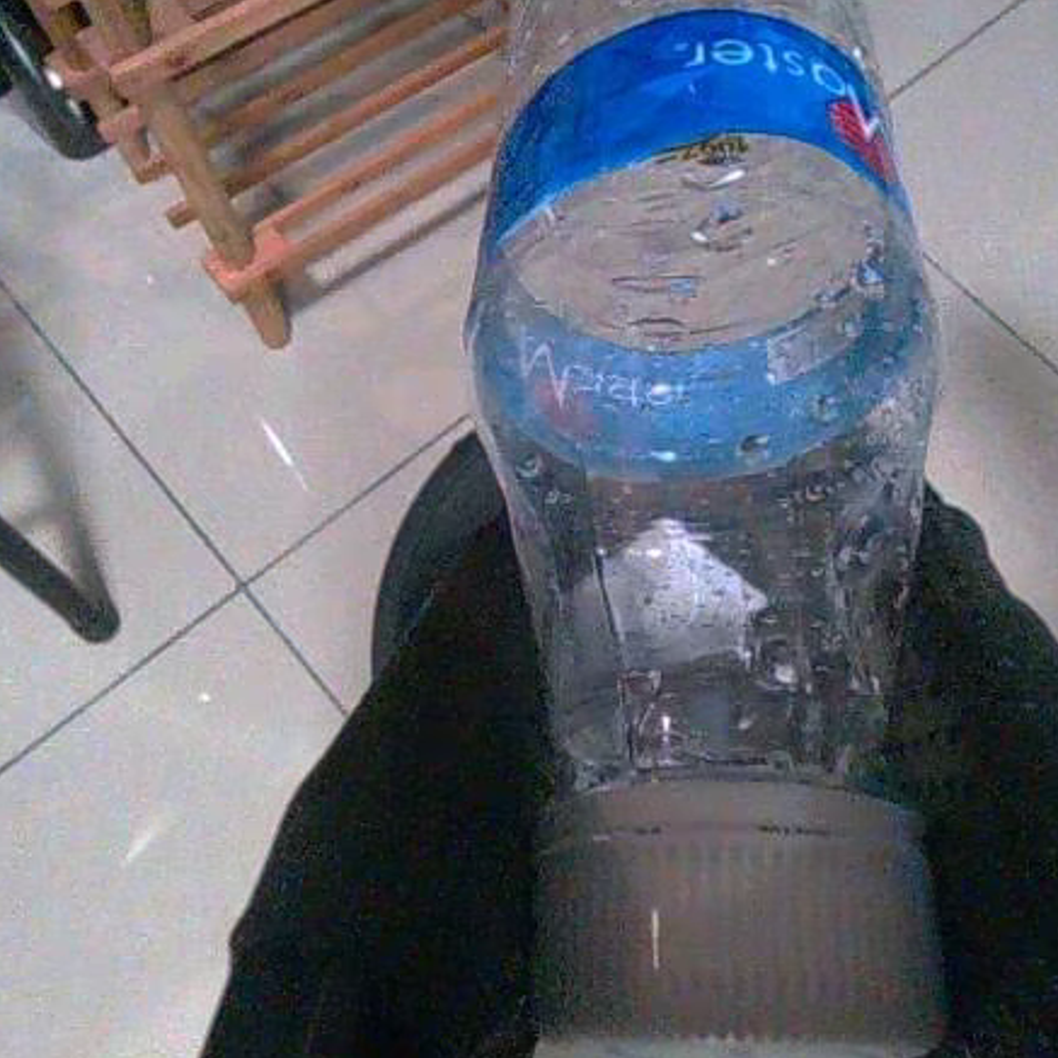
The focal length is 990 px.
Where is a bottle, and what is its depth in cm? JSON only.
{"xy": [700, 437], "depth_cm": 6.8}
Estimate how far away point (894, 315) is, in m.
0.074
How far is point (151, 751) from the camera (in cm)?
60.9
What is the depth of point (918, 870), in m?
0.063
